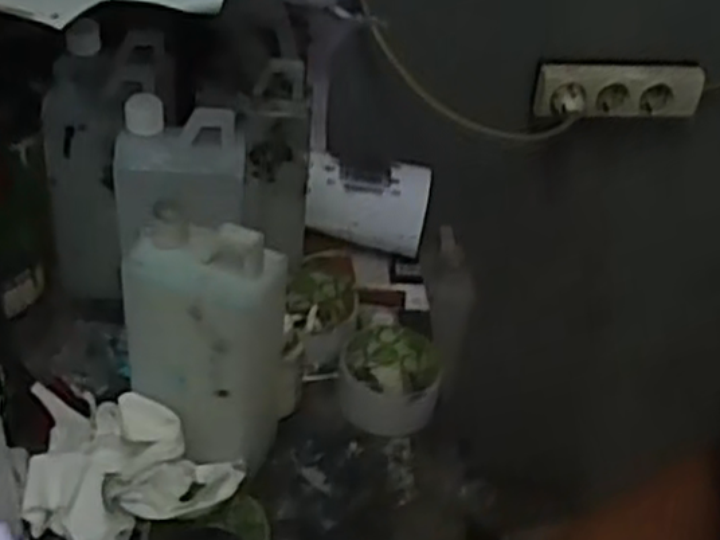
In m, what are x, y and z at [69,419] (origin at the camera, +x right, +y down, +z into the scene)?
(-0.219, 0.113, 0.747)

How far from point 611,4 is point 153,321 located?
0.596 metres

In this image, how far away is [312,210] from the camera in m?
0.890

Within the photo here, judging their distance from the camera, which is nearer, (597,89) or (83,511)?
(83,511)

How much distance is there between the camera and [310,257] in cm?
89.5

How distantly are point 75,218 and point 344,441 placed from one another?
27.9cm

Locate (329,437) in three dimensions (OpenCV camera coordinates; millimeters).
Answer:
(-23, 130, 764)

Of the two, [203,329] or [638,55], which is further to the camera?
[638,55]

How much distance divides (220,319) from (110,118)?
0.691 feet

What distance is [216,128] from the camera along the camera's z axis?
0.705 m

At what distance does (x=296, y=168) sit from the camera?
31.15 inches

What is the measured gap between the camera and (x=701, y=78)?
1048 mm

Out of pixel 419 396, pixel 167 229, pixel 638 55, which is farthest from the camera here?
pixel 638 55

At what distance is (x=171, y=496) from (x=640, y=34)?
0.682 metres

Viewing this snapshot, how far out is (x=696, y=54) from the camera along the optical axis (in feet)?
3.402

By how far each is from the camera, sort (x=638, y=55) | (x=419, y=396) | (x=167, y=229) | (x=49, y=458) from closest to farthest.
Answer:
(x=167, y=229)
(x=49, y=458)
(x=419, y=396)
(x=638, y=55)

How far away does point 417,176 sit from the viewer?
900 mm

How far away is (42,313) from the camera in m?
0.831

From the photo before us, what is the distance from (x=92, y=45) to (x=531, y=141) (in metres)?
0.448

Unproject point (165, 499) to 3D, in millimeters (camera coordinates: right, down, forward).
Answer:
(-128, 151, 650)

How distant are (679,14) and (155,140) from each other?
59.3cm

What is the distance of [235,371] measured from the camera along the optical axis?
658 mm
